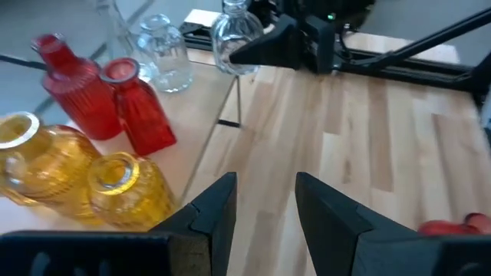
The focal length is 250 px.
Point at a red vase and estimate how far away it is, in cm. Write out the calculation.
Pixel: (80, 92)
Edge pixels: (58, 102), (98, 67)
Apparent size = √((98 - 58)² + (102 - 67)²) = 53 px
Physical size ≈ 5.7 cm
Depth = focal length × physical size / apparent size = 250 × 5.7 / 53 = 26.9 cm
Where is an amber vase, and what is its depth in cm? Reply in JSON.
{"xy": [132, 198], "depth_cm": 19.2}
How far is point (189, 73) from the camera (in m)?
0.37
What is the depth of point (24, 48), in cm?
219.8
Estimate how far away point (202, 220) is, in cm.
6.4
